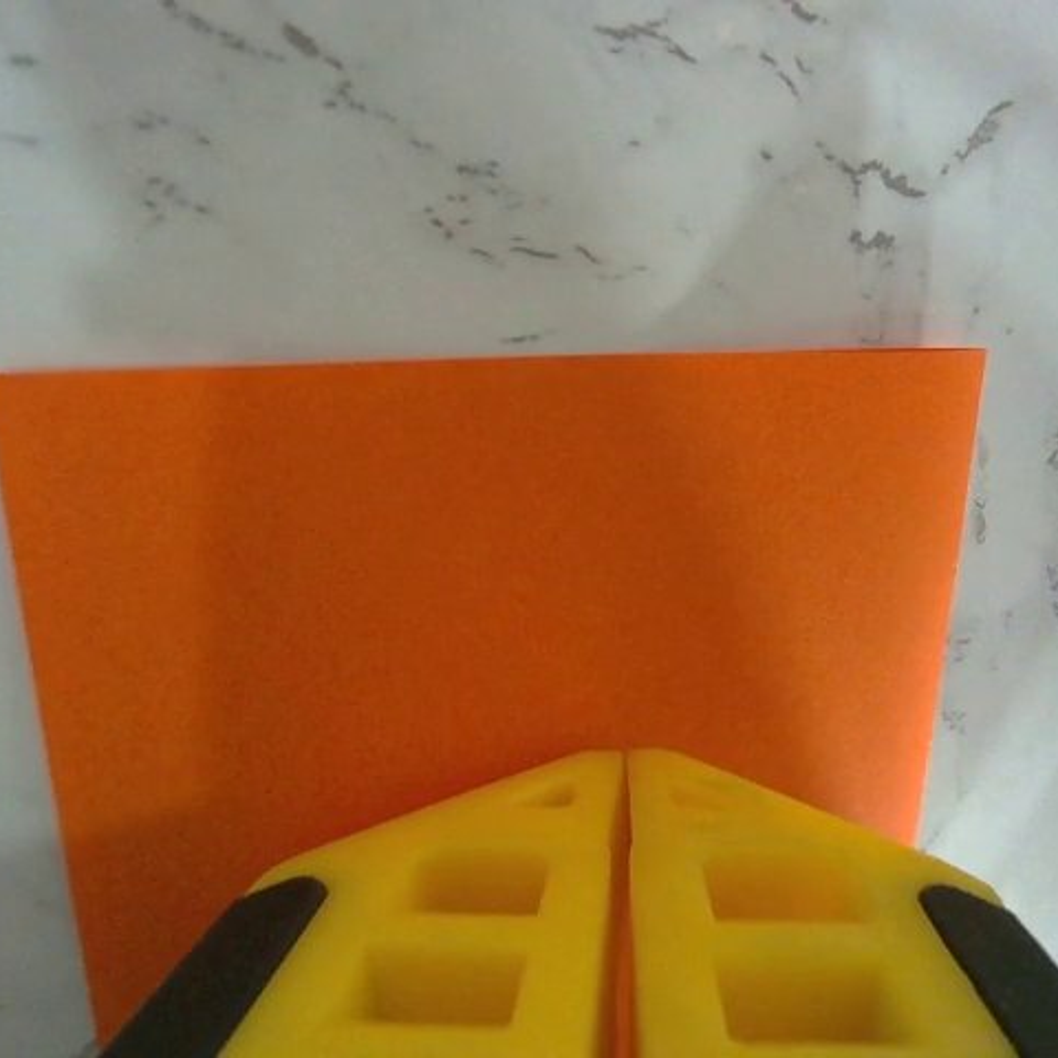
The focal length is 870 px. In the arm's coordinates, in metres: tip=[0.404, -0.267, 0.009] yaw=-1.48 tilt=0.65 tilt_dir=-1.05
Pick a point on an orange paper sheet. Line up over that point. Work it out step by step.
Orange paper sheet: pixel (333, 596)
Going straight down, the gripper lands at: (620, 794)
Gap right in the picture: about -0.030 m
Gap up in the picture: about 0.030 m
Picture right, in the arm's axes = (cos(yaw), sin(yaw)) = (cos(-1.48), sin(-1.48)) = (0.091, -0.996)
Picture up, in the arm's axes = (-sin(yaw), cos(yaw)) = (0.996, 0.091)
Move = gap right * picture right + gap up * picture up = -0.030 * (0.091, -0.996) + 0.030 * (0.996, 0.091) = (0.027, 0.033) m
Goal = tip + move = (0.404, -0.267) + (0.027, 0.033) = (0.431, -0.234) m
Length of the move = sqrt(0.027^2 + 0.033^2) = 0.043 m
Lined up before the move (within 0.02 m)? 0.043 >= 0.02, so no
